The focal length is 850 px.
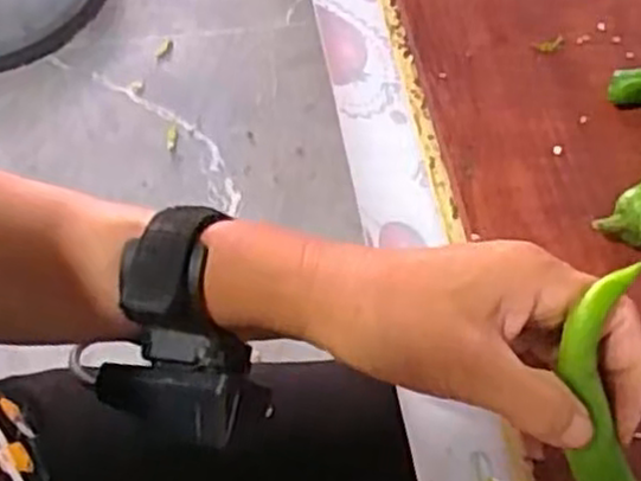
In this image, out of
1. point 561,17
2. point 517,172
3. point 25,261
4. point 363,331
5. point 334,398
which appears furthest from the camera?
point 334,398

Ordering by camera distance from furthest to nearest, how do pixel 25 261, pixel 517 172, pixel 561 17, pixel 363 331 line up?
pixel 561 17, pixel 517 172, pixel 25 261, pixel 363 331

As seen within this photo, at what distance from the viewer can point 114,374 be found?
1.196 feet

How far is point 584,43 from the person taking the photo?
45.8 cm

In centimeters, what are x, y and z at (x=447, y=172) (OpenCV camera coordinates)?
(6.5, -3.5, 42.8)

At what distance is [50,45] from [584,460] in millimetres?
1209

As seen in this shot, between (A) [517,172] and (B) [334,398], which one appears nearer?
(A) [517,172]

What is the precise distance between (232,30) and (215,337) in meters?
1.109

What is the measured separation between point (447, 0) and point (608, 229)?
0.171 meters

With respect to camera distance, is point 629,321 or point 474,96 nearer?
point 629,321

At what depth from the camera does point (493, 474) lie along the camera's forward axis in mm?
363

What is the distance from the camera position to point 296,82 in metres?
1.325

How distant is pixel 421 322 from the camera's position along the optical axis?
0.299 meters

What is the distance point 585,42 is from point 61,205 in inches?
11.34

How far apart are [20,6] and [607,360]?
1.258 metres

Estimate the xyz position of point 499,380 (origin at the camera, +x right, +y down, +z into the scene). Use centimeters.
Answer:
(6.3, 4.9, 29.4)

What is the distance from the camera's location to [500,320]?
0.303 metres

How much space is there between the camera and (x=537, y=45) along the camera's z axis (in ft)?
1.503

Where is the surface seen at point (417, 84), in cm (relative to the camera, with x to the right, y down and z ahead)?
(5.3, -8.5, 45.7)

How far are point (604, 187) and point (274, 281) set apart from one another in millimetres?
186

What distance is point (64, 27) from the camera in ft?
4.440

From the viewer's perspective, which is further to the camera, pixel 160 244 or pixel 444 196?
pixel 444 196

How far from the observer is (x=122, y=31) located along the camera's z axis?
1.364m
